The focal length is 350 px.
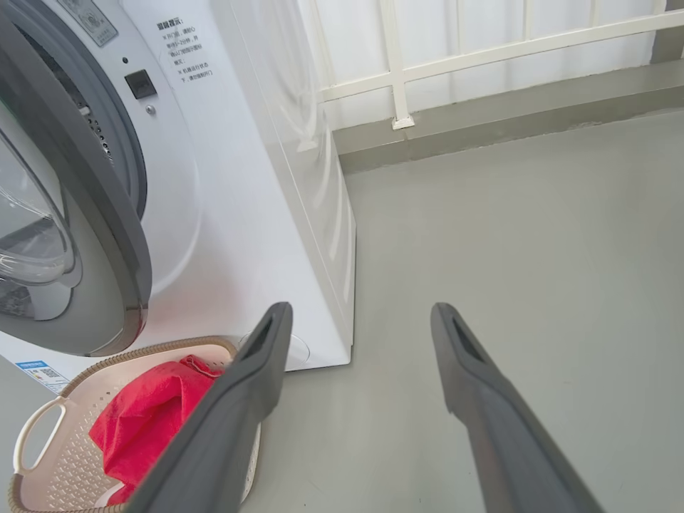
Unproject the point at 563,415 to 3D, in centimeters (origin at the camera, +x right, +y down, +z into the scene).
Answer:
(29.6, 21.3, 44.3)

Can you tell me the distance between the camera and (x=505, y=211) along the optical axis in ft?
2.747

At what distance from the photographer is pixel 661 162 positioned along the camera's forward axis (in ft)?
2.729

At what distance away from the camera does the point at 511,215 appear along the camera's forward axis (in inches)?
32.24

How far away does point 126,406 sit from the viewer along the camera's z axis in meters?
0.462

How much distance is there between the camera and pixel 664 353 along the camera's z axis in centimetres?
47.0

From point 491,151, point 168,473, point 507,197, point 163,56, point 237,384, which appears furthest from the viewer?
point 491,151

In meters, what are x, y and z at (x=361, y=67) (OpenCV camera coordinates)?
(0.063, -0.624, 1.210)

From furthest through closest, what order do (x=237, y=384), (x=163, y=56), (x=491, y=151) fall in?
(x=491, y=151), (x=163, y=56), (x=237, y=384)

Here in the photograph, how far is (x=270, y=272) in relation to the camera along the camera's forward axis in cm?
44.9

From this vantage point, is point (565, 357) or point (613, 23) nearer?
point (565, 357)

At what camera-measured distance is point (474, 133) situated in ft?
3.691

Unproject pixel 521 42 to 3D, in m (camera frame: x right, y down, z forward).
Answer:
(0.557, -0.666, 1.120)

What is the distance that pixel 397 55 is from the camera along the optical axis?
1129 millimetres

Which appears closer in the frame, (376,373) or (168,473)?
(168,473)

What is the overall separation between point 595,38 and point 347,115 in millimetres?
813

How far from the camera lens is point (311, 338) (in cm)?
53.0

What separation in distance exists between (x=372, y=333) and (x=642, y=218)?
1.974 feet

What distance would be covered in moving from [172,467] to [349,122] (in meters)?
1.399

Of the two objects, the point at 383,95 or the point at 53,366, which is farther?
the point at 383,95

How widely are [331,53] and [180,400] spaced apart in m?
1.137

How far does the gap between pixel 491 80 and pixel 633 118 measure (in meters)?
0.468

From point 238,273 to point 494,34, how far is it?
1.149 meters
